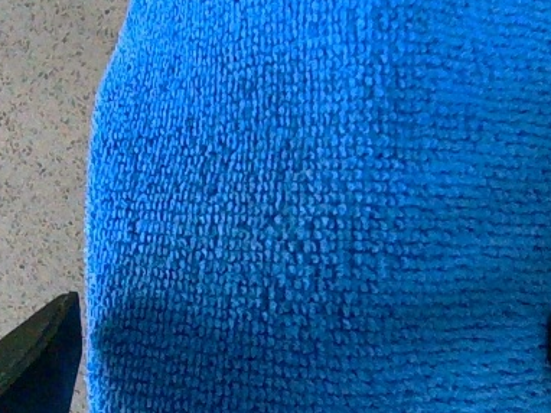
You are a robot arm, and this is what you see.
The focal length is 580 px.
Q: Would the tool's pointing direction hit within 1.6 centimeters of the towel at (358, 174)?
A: No.
